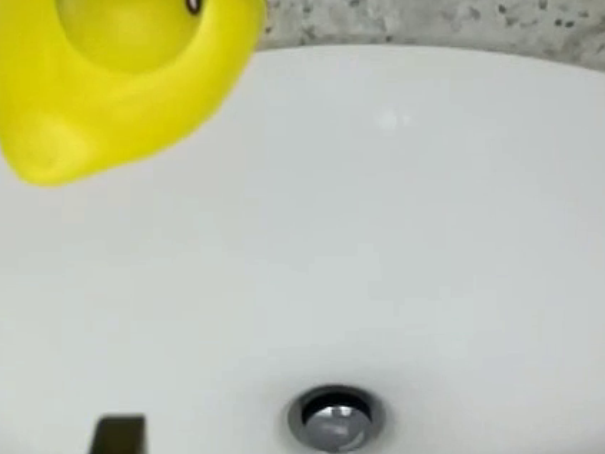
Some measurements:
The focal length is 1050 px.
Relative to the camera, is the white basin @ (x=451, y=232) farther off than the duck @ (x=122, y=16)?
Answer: Yes
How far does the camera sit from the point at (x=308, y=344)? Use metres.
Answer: Approximately 0.381 metres
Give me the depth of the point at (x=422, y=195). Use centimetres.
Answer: Approximately 33.3 centimetres
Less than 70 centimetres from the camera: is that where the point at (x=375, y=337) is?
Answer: Yes
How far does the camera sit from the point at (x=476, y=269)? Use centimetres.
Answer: Approximately 35.9 centimetres
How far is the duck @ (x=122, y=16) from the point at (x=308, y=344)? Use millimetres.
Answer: Approximately 183 millimetres
